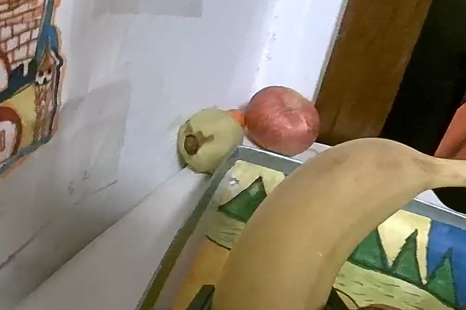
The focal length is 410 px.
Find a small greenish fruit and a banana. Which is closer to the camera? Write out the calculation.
Small greenish fruit: at (211, 133), depth ≈ 30.8 cm
Banana: at (290, 249), depth ≈ 12.7 cm
Comparison: 12.7 < 30.8
Closer: banana
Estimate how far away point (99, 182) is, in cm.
24.1
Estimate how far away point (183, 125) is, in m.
0.314
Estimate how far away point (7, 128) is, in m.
0.144
